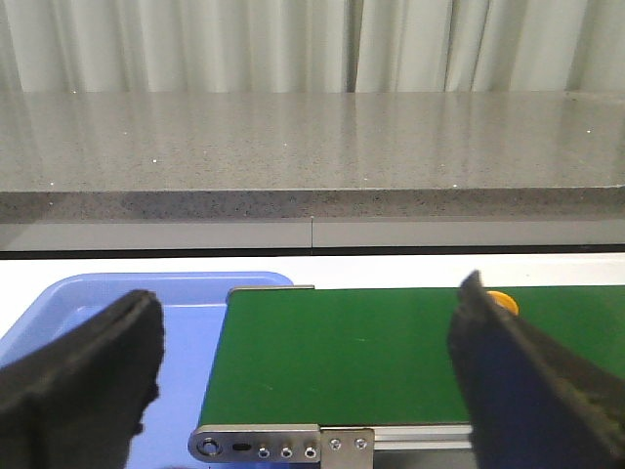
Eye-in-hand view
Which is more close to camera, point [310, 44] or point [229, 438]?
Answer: Point [229, 438], I think.
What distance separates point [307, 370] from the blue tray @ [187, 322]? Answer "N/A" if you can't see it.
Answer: That's roughly 20 cm.
